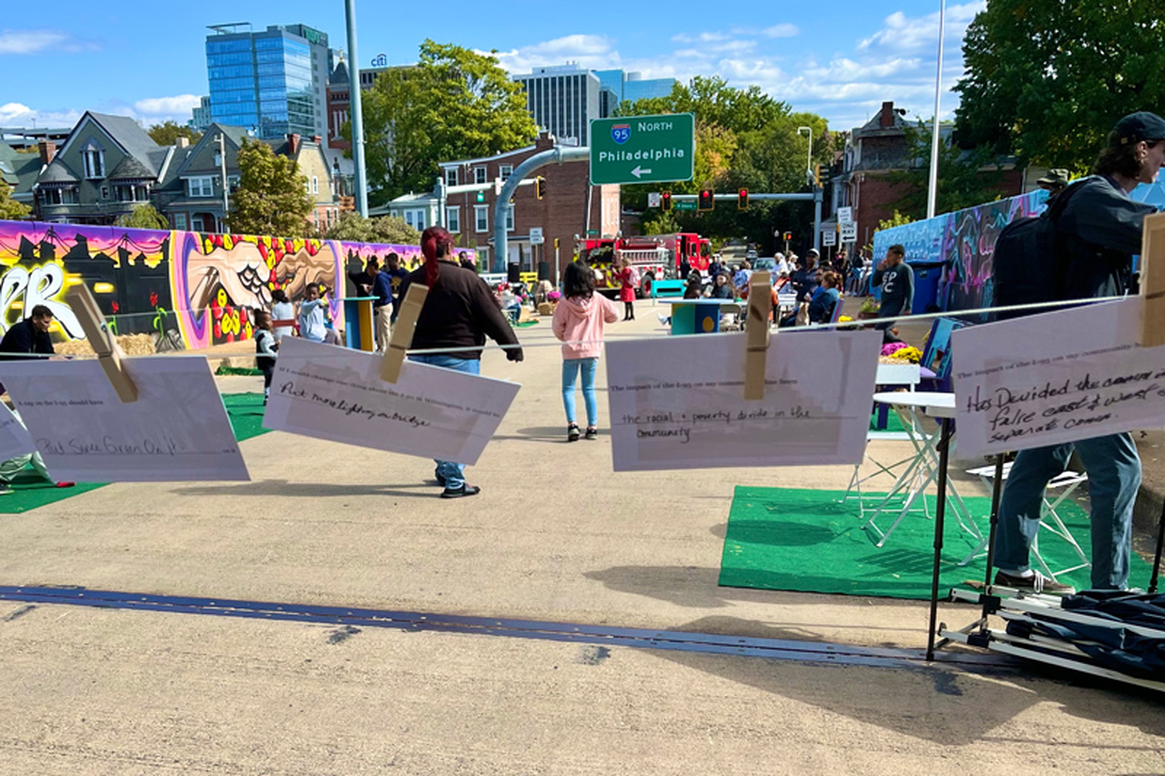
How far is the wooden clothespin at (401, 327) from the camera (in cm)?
255.7
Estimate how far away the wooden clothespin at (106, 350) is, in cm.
267.8
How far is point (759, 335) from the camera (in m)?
2.44
